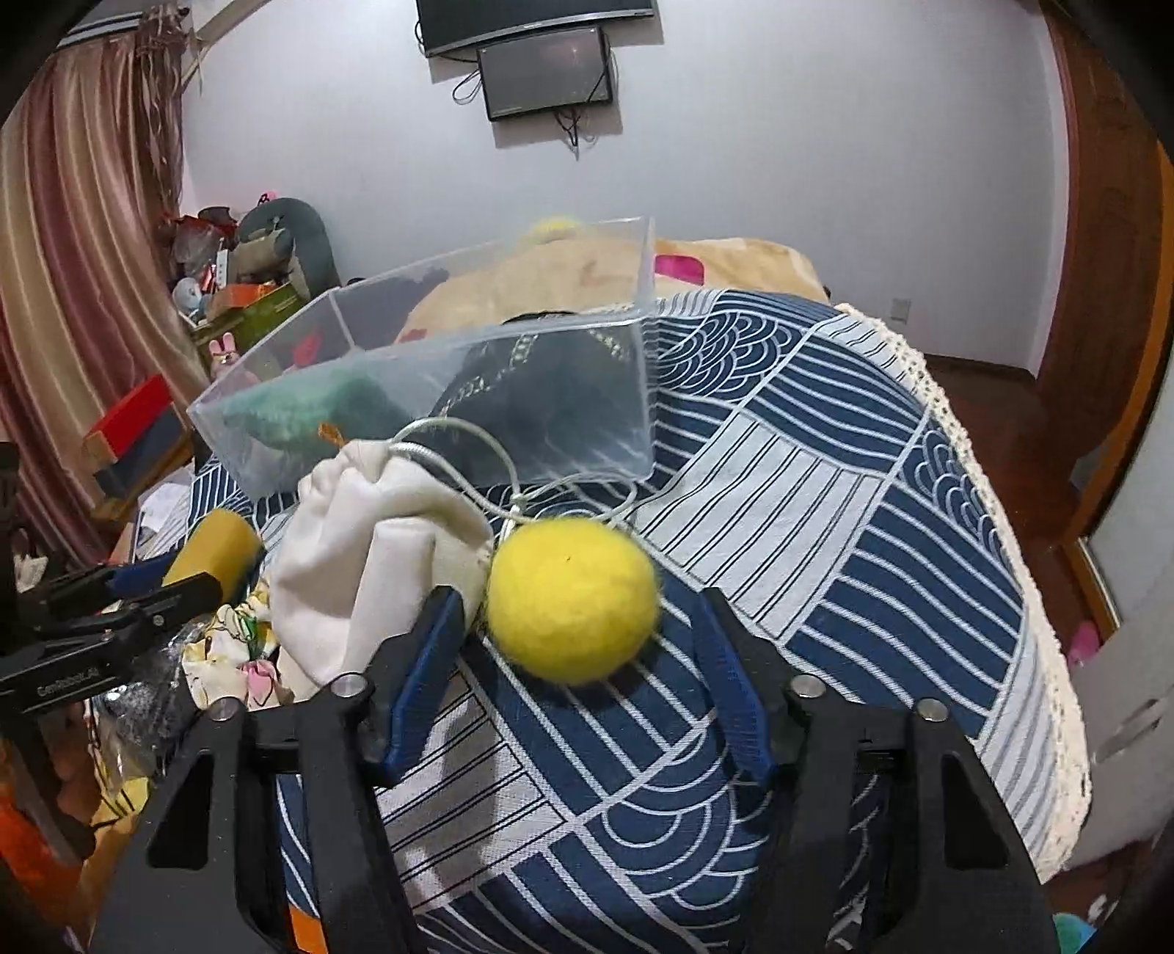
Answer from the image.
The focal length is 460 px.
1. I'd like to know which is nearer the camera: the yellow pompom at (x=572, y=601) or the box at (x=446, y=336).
The yellow pompom
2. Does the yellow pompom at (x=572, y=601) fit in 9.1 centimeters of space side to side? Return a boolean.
True
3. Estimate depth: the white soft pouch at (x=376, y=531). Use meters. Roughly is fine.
Approximately 0.11 meters
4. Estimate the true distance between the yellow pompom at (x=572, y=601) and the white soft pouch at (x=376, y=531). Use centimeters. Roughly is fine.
Approximately 5 centimeters
